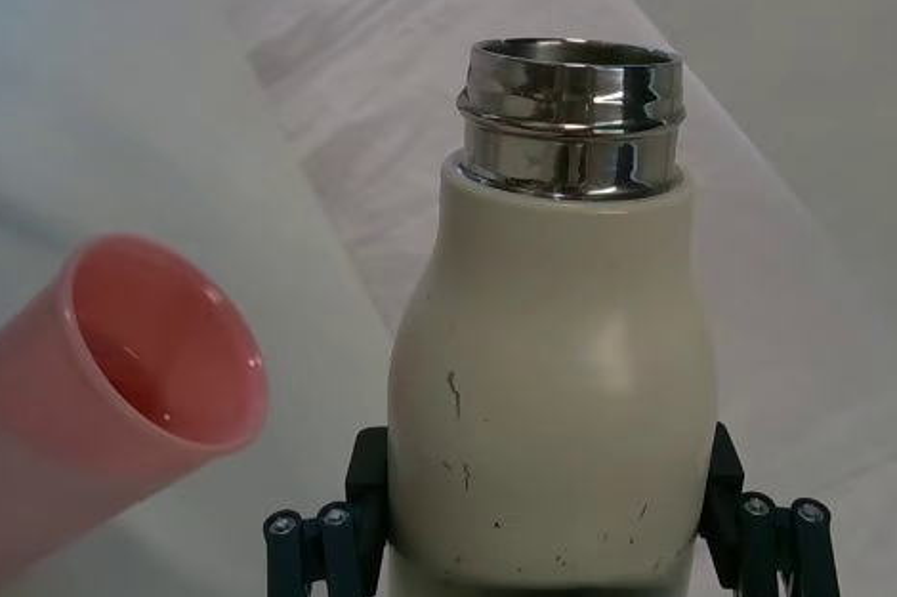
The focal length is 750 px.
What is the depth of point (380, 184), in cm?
66.0
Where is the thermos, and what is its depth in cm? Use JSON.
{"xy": [554, 382], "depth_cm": 13.3}
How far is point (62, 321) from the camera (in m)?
0.17
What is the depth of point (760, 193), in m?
0.56
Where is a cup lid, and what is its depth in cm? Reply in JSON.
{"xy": [86, 405], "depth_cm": 16.5}
